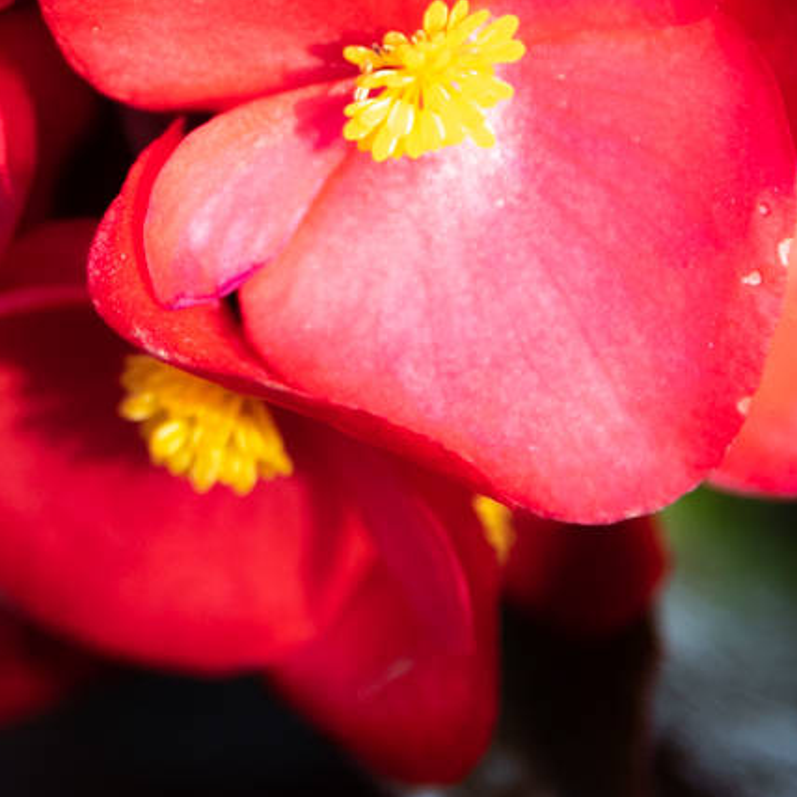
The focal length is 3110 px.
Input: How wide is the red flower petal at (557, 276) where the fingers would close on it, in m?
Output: About 0.020 meters, judging by the image.
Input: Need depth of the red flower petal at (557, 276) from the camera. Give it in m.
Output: Looks like 0.118 meters.
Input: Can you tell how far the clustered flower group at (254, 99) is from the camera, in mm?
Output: Around 121 millimeters.
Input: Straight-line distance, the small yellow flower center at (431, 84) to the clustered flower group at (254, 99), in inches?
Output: Estimated: 0.3 inches.
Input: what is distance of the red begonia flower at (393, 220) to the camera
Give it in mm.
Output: Depth: 121 millimeters.
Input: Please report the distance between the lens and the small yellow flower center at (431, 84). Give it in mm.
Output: About 118 millimeters.
